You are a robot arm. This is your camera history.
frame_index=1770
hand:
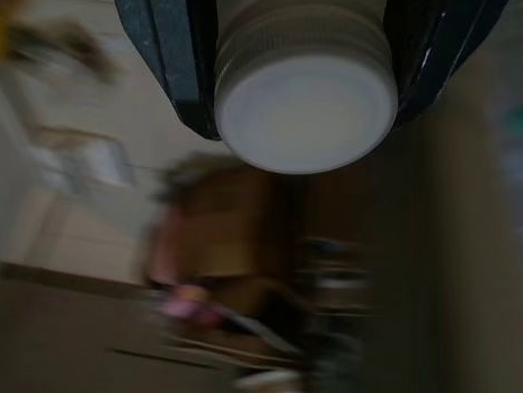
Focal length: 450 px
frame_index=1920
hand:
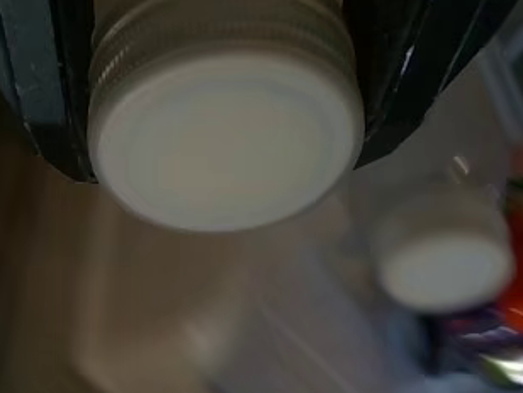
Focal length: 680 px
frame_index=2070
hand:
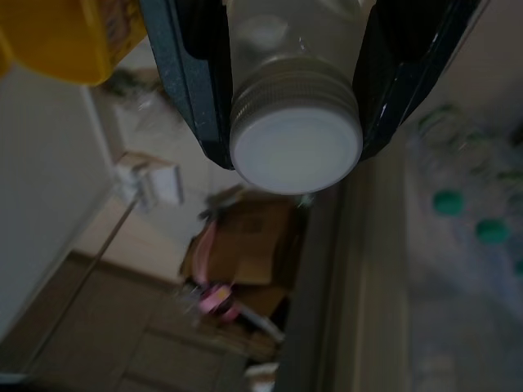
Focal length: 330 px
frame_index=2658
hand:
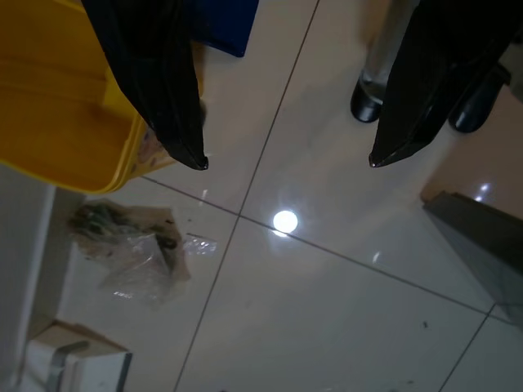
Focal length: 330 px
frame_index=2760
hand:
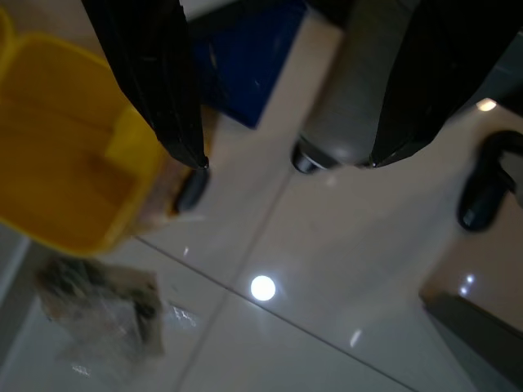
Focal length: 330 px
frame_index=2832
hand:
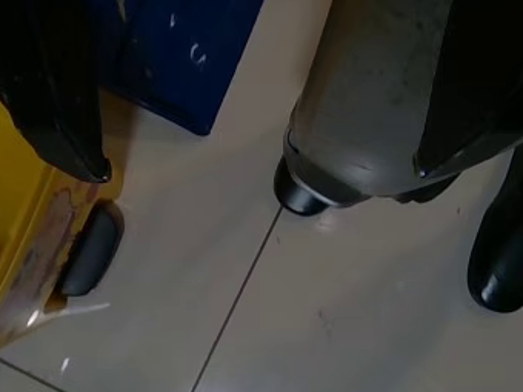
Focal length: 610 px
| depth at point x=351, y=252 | 0.661 m |
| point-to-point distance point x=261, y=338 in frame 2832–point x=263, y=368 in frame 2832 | 0.032 m |
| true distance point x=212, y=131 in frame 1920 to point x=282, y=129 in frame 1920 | 0.009 m |
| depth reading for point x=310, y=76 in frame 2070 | 0.077 m |
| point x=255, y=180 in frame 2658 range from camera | 0.715 m |
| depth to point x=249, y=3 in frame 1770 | 0.078 m |
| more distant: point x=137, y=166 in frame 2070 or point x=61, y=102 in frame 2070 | Point x=137, y=166 in frame 2070 |
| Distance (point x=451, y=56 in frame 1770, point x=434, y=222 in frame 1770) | 0.232 m |
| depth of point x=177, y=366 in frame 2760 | 0.696 m |
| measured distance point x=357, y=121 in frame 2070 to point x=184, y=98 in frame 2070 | 0.040 m |
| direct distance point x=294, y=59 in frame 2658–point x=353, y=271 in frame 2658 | 0.471 m |
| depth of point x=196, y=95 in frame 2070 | 0.069 m |
